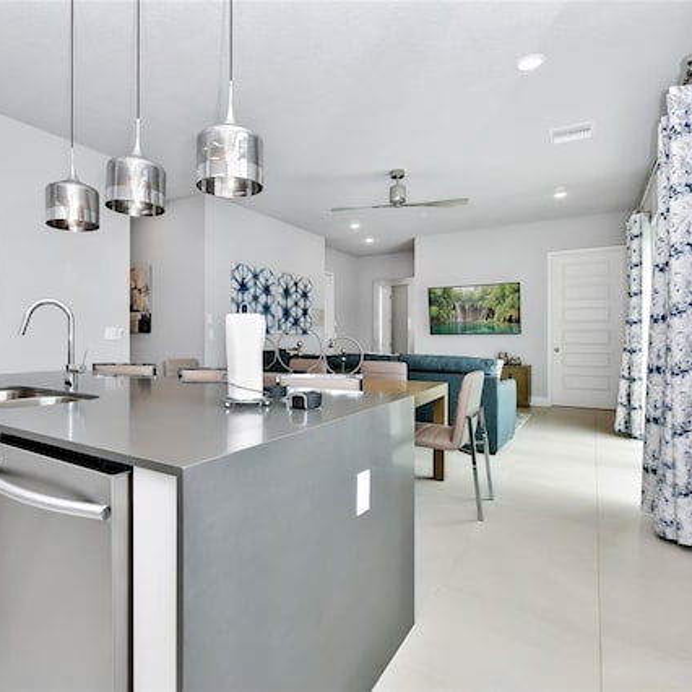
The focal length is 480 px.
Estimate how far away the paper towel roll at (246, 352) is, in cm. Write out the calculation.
Opposite edges: (246, 312), (246, 403)
Actual size ≈ 26.7 cm
Size in the image = 403 − 312 = 91 px
Distance = focal length × actual size / size in the image = 480 × 26.7 / 91 = 140.8 cm
